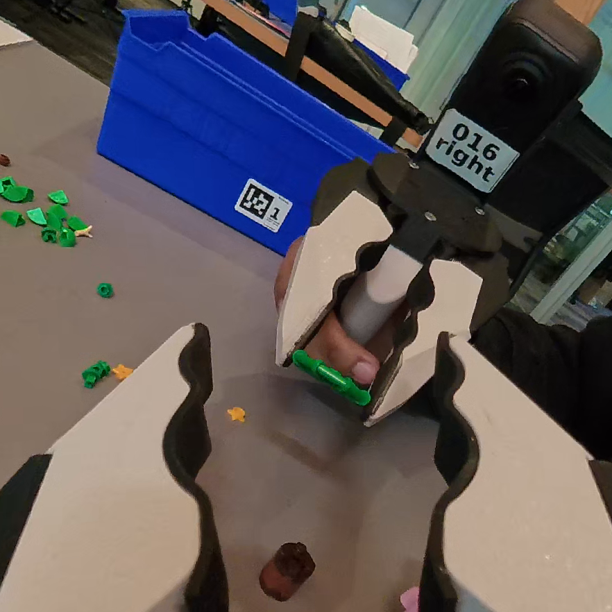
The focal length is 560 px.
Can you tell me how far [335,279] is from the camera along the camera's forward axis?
20.2cm

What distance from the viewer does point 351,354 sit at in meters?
0.276

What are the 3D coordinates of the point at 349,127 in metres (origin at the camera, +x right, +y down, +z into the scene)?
(0.051, -0.187, 0.642)

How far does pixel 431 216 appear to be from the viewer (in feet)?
0.850

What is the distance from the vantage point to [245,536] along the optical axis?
0.223 metres

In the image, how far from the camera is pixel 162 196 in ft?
1.554

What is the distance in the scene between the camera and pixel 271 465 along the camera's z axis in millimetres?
268

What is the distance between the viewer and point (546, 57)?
233 millimetres

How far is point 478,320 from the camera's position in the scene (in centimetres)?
22.3

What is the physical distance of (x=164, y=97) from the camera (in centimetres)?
44.7
